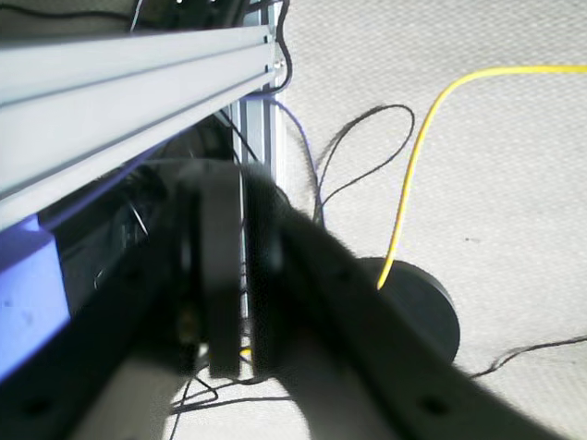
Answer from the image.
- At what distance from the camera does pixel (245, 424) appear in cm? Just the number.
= 93.0
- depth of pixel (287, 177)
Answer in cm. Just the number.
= 75.0
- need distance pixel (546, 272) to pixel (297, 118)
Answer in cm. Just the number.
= 41.3
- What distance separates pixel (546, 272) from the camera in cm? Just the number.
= 75.4
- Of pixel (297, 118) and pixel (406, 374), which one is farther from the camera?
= pixel (297, 118)
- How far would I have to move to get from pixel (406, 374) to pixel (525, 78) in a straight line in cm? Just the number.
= 68.8
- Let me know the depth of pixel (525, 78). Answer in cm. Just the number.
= 66.7
